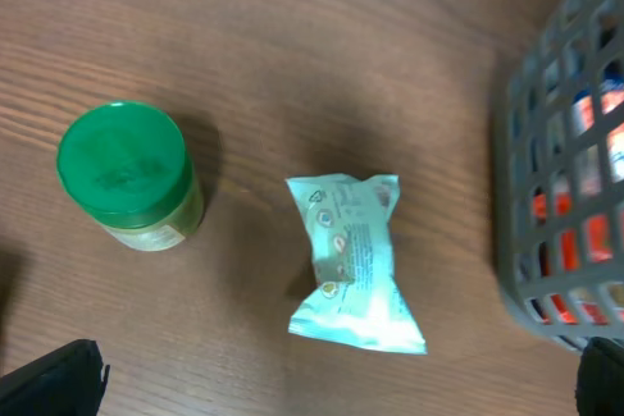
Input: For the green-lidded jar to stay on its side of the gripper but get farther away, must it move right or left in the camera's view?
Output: left
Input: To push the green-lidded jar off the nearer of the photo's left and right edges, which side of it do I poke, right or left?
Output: right
